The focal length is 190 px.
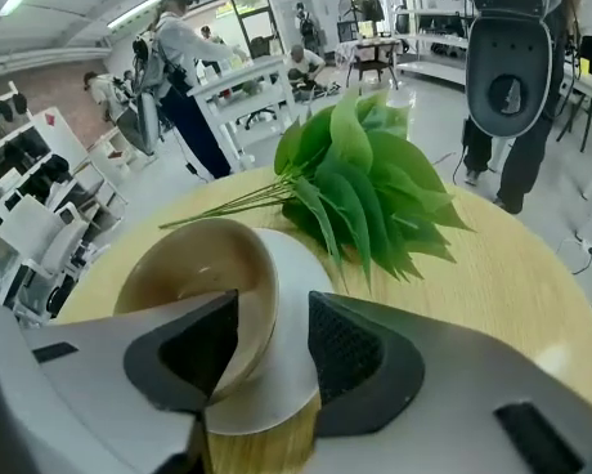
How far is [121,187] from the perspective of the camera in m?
2.12

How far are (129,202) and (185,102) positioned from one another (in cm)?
158.3

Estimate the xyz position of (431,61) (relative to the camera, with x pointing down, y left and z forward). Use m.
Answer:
(-2.642, -2.303, 2.010)

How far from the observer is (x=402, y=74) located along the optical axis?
2222mm

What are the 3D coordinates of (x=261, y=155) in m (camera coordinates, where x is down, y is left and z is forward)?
(-0.757, 0.312, 1.673)

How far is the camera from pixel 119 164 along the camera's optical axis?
2231 mm

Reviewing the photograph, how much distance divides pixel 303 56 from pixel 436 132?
2.06 meters

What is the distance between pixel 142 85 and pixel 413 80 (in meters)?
3.23

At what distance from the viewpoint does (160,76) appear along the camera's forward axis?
30.19 inches

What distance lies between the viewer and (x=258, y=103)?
39.39 inches

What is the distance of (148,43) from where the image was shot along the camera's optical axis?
1.937 feet

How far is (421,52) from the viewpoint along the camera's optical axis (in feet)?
6.84

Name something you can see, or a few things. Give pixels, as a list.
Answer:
- tan bowl [184, 273]
- white plate [294, 260]

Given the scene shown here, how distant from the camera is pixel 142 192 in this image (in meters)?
1.86

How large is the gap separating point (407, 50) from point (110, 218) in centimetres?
493.9
